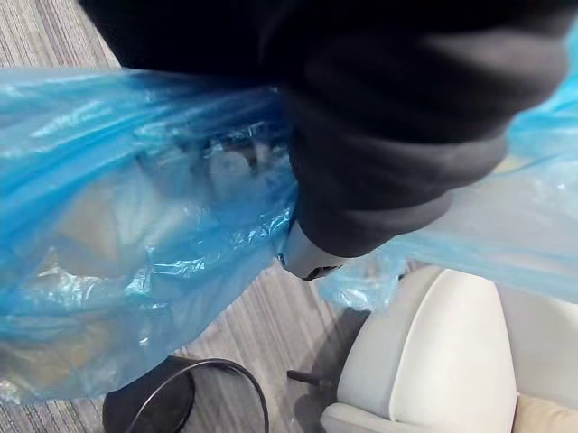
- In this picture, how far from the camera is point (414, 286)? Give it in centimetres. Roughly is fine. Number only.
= 83
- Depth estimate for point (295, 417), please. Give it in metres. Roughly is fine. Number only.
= 0.77
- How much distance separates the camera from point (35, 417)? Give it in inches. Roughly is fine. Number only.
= 18
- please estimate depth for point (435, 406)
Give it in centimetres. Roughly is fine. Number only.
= 54
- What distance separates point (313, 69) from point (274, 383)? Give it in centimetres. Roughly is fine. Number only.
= 83
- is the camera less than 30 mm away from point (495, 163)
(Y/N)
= N
